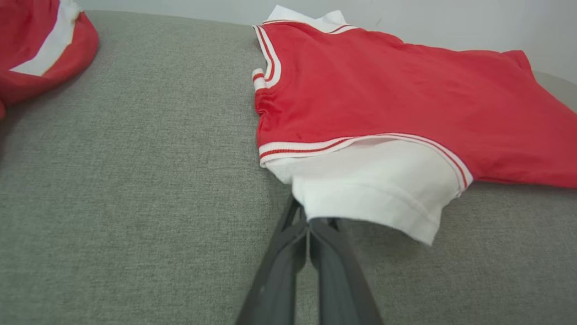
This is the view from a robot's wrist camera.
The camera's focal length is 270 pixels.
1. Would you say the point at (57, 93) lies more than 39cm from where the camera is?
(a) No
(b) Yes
a
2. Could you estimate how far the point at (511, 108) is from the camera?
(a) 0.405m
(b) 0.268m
b
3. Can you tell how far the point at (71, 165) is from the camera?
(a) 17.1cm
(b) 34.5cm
a
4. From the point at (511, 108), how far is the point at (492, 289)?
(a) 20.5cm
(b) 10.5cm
a
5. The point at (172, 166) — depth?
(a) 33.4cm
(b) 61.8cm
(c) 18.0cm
c
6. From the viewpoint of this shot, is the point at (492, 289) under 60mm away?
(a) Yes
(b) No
b
